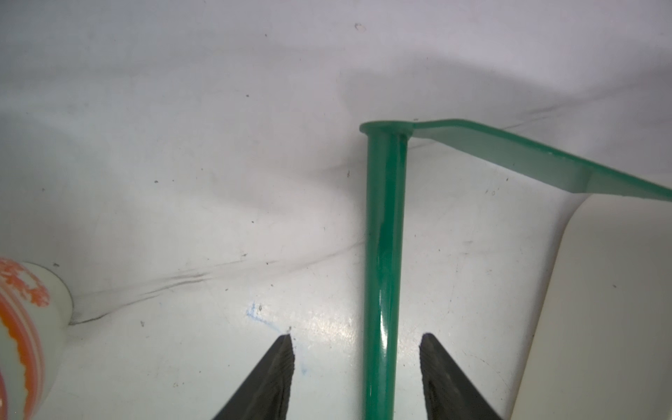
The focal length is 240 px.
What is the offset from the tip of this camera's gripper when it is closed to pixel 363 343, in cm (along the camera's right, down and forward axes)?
(1.1, 3.5, 6.8)

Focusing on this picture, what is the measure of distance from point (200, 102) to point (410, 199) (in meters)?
0.13

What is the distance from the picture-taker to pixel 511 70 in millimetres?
145

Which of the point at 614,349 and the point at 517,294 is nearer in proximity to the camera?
the point at 614,349

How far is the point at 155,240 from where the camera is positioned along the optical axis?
13.7cm

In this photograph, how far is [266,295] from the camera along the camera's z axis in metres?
0.15

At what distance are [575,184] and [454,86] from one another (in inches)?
3.81

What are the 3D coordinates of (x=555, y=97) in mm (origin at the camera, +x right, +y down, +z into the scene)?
(133, -68, 150)

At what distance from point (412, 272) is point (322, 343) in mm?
76

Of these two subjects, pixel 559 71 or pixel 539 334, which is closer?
pixel 559 71

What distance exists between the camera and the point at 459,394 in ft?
0.21

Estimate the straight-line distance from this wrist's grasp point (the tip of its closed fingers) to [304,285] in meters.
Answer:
0.06

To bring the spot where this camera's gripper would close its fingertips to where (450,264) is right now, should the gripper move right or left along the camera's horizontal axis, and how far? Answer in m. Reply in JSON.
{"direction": "right", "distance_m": 0.071}

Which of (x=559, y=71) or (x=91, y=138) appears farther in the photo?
(x=559, y=71)

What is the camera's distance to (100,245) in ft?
0.44

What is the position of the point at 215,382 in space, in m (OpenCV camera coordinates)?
(-0.088, 0.106, 0.156)

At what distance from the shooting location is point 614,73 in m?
0.15

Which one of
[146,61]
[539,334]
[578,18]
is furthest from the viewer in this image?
[539,334]

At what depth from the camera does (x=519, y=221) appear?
0.532ft

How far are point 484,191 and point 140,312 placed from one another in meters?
0.23

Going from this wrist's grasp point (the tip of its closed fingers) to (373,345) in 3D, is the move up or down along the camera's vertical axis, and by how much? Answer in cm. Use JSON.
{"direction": "down", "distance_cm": 3.4}

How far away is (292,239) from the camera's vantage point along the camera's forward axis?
0.481 ft

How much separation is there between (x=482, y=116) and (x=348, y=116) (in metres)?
0.08

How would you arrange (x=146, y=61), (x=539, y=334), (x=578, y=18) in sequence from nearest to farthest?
1. (x=146, y=61)
2. (x=578, y=18)
3. (x=539, y=334)

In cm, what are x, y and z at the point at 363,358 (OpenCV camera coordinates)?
(1.1, 9.7, 16.6)

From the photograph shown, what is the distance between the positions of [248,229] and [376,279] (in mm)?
84

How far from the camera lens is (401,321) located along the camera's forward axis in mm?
165
